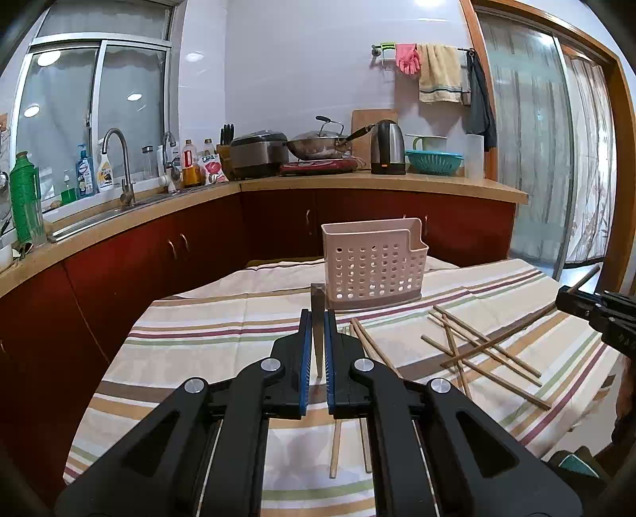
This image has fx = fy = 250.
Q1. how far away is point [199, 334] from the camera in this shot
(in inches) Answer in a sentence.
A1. Relative to the camera, point [199, 334] sits at a depth of 14.6in.

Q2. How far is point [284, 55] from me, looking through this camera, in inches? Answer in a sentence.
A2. Judging by eye, point [284, 55] is 46.5in from the camera.

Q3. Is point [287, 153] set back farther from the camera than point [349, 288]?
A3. yes

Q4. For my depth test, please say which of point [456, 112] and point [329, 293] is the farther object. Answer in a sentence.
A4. Depth comparison of point [456, 112] and point [329, 293]: the farther is point [456, 112].

